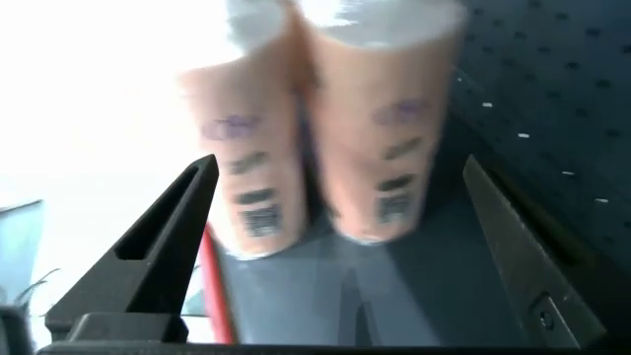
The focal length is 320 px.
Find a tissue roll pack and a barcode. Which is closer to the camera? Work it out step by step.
Tissue roll pack: at (385, 42), depth ≈ 14.5 cm
Barcode: at (261, 218), depth ≈ 23.5 cm
Depths: 14.5 < 23.5
Answer: tissue roll pack
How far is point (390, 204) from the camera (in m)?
0.237
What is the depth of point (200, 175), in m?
0.106
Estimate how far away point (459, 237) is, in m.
0.279
